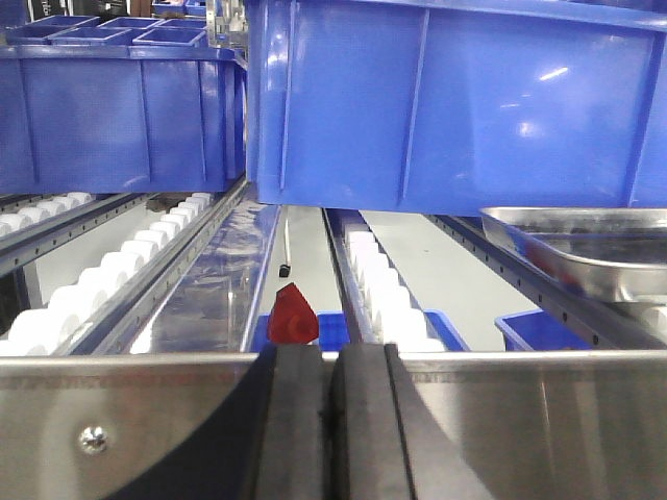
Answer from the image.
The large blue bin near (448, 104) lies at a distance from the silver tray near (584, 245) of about 153 mm.
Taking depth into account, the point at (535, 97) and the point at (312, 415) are 384 mm apart.
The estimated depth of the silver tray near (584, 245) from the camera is 403 mm.
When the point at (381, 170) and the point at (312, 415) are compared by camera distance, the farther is the point at (381, 170).
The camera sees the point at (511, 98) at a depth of 399 mm.
